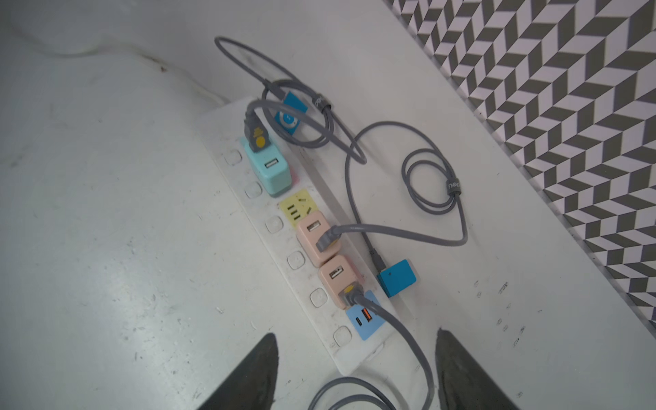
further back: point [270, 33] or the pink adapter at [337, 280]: point [270, 33]
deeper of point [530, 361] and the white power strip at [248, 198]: point [530, 361]
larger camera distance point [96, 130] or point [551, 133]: point [551, 133]
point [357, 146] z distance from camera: 336 mm
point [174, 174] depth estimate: 271 mm
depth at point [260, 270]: 259 mm
